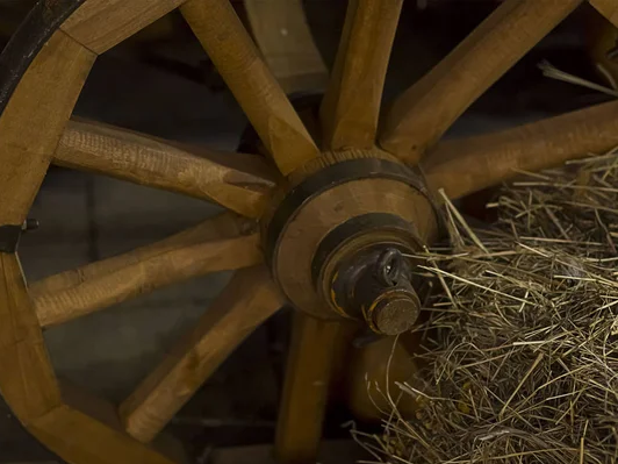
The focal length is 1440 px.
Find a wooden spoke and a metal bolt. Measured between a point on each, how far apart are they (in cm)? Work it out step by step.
Wooden spoke: at (146, 270), depth ≈ 165.6 cm
Metal bolt: at (395, 313), depth ≈ 154.8 cm
Offset in the image plane ≈ 28.1 cm
Depth offset = 165.6 - 154.8 = 10.8 cm
Distance = sqrt(offset in the image plane^2 + depth offset^2) = sqrt(28.1^2 + 10.8^2) = 30.1 cm
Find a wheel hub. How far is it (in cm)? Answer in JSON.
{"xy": [352, 242], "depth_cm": 160.0}
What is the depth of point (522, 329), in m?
1.575
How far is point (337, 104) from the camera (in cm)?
161.8
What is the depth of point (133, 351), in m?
2.107
